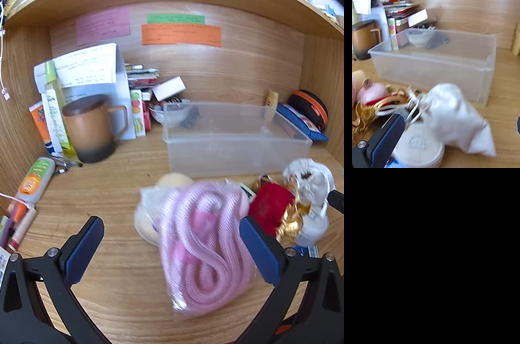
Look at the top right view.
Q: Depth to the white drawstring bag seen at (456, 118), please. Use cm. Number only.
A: 12.9
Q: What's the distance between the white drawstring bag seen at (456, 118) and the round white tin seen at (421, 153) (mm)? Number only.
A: 57
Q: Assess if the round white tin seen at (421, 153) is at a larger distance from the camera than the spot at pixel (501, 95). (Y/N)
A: N
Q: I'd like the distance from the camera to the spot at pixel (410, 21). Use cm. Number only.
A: 39.8
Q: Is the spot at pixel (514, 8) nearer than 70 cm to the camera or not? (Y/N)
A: Y
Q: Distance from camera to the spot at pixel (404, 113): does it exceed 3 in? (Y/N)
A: Y
